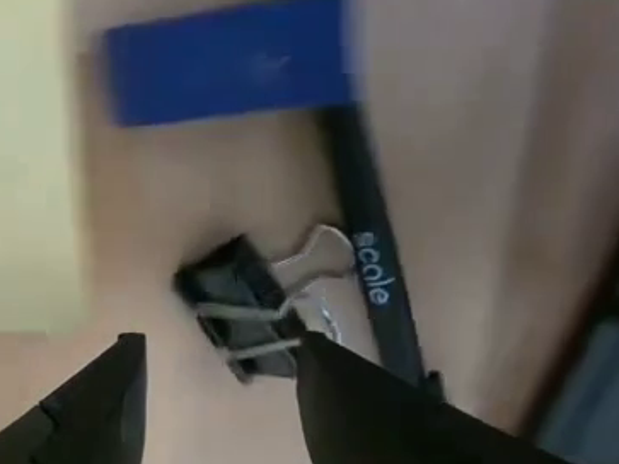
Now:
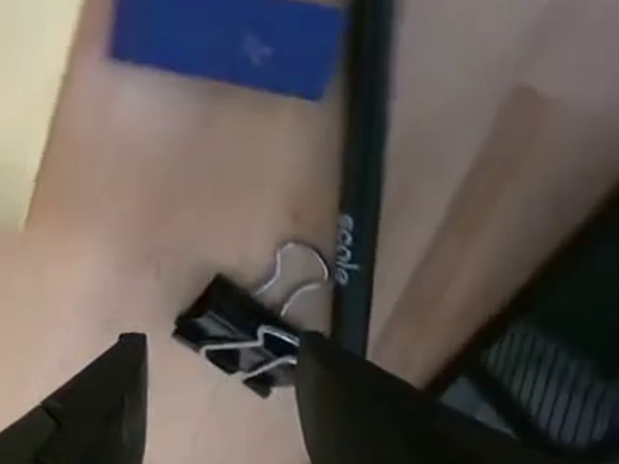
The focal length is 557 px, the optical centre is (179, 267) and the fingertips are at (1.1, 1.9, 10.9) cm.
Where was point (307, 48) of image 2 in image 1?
[317, 45]
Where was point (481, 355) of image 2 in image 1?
[617, 288]
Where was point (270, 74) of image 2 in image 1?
[288, 85]
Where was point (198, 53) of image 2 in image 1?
[208, 90]
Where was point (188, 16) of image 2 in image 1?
[185, 56]
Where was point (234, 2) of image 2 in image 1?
[230, 23]
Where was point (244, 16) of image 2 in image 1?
[245, 33]
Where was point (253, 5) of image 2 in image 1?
[250, 20]
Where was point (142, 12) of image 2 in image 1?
[138, 68]
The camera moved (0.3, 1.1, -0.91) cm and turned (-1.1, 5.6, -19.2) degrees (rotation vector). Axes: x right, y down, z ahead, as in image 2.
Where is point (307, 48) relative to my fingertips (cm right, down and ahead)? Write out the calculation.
Same point in image 1: (317, 45)
Lens distortion: small
Corrected for the turn = (317, 45) rotated by (1.1, -5.6, 19.2) degrees = (327, 86)
Parallax in y = 86 − 48 = 38 px
Pixels from centre = 86 − 267 = -181 px
Depth = (focal length × move down − pixels from centre × move ahead) ÷ parallax = (557 × 1.1 − (-181) × (-0.91)) ÷ 38 = (612.7 − 164.71) ÷ 38 = 447.99 ÷ 38 = 11.8 cm
Right of the camera = (x − centre x) × depth ÷ focal length = (307 − 179) × 11.8 ÷ 557 = 2.7 cm
Down from the camera = (y − centre y) × depth ÷ focal length = (48 − 267) × 11.8 ÷ 557 = -4.6 cm
Offset = (right, down, depth) − fingertips = (2.7, -4.6, 11.8) − (1.1, 1.9, 10.9) = (1.6, -6.5, 0.9) cm
Would the fingertips close on that exact spot? no
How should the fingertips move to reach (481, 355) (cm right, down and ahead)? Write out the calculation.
Same point in image 1: (617, 288)
Lens distortion: small
Corrected for the turn = (617, 288) rotated by (1.1, -5.6, 19.2) degrees = (508, 401)
Parallax in y = 401 − 355 = 46 px
Pixels from centre = 401 − 267 = 134 px
Depth = (focal length × move down − pixels from centre × move ahead) ÷ parallax = (557 × 1.1 − 134 × (-0.91)) ÷ 46 = (612.7 − (-121.94)) ÷ 46 = 734.64 ÷ 46 = 16.0 cm
Right of the camera = (x − centre x) × depth ÷ focal length = (481 − 179) × 16.0 ÷ 557 = 8.7 cm
Down from the camera = (y − centre y) × depth ÷ focal length = (355 − 267) × 16.0 ÷ 557 = 2.5 cm
Offset = (right, down, depth) − fingertips = (8.7, 2.5, 16.0) − (1.1, 1.9, 10.9) = (7.6, 0.6, 5.1) cm
Would the fingertips close on that exact spot? no
